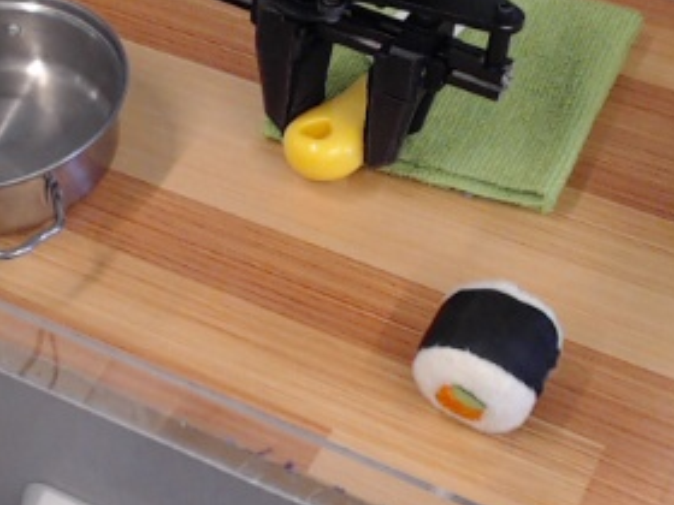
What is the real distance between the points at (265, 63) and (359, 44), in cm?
3.3
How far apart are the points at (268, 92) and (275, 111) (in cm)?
0.8
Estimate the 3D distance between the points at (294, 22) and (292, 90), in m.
0.03
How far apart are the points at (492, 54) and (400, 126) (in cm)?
3.9
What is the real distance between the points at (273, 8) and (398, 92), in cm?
4.7
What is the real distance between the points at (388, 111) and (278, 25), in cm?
4.4
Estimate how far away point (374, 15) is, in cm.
45.9
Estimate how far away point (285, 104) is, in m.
0.48
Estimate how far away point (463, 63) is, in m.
0.44
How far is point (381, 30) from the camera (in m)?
0.45
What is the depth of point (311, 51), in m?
0.48
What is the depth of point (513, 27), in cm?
43.0
